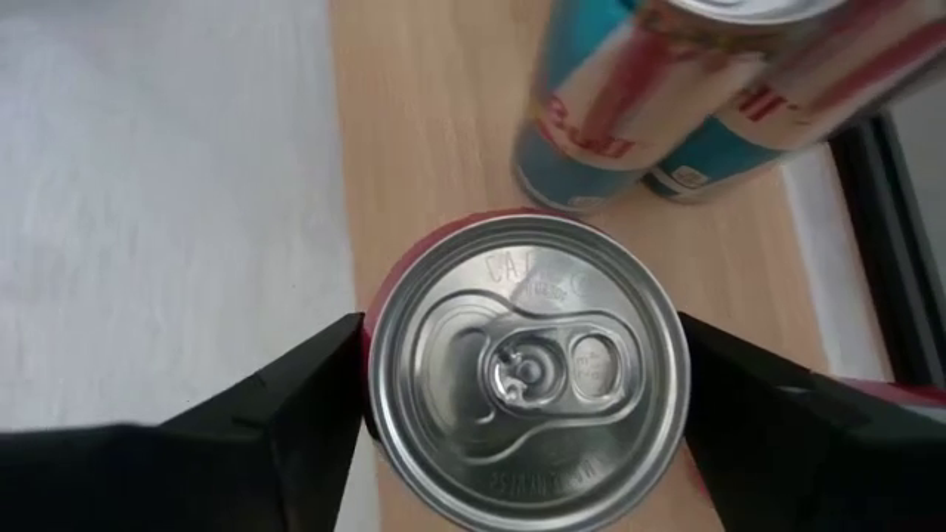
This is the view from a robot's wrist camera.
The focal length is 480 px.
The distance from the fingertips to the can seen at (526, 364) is 20 millimetres.
